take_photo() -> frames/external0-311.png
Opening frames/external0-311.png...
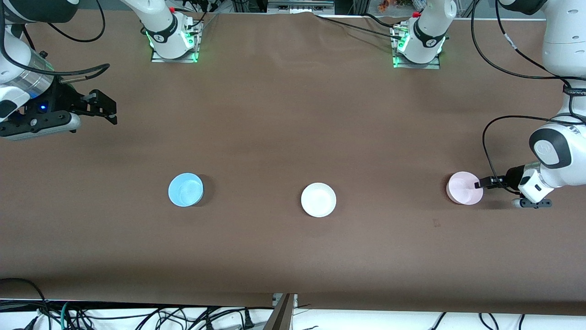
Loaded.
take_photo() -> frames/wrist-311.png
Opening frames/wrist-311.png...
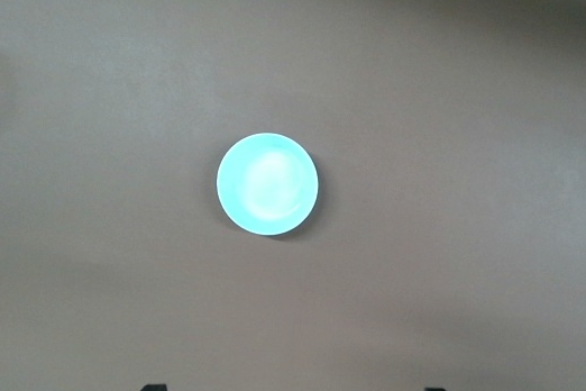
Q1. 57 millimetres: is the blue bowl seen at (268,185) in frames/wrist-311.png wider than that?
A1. Yes

